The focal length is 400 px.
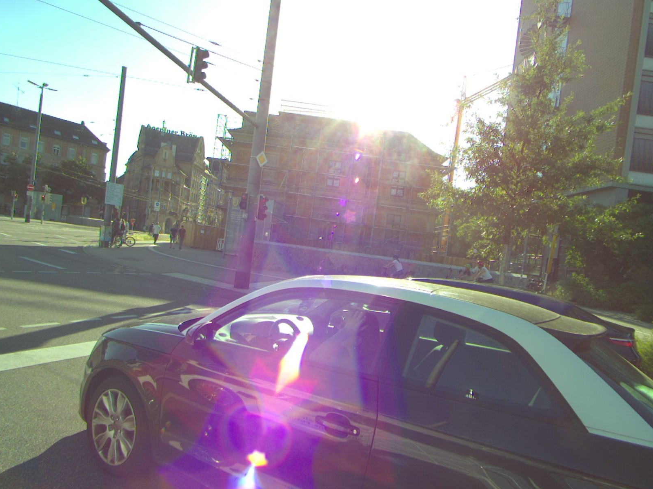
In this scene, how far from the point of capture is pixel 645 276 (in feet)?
89.2

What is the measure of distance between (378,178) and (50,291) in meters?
32.5

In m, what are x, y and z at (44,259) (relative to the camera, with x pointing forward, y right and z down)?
(14.77, -10.41, 0.54)

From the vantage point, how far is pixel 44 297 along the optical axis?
7.73 metres

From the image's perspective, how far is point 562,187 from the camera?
33.7 feet

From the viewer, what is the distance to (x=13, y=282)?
29.9 feet

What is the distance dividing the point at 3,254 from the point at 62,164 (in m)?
69.3

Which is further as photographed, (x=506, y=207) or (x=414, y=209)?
(x=414, y=209)

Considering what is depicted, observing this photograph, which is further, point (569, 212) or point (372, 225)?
point (372, 225)

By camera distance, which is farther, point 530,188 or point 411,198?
point 411,198

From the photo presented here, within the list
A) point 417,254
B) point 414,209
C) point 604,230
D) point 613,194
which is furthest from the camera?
point 414,209

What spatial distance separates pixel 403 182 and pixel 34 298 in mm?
39338

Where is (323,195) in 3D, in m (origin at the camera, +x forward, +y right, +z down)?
(36.54, -0.28, -4.26)

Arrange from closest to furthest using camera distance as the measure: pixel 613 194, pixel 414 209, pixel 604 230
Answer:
pixel 604 230, pixel 613 194, pixel 414 209

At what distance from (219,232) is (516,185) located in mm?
28270

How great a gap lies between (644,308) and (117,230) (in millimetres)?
30169

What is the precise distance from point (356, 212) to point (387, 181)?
4606mm

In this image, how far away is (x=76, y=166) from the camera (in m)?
72.9

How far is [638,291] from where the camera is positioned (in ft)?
71.7

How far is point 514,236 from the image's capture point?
33.7 ft

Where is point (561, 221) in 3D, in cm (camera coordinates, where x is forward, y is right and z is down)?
(835, 484, -45)

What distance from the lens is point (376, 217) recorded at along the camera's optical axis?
3829 cm

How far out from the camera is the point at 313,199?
3747cm
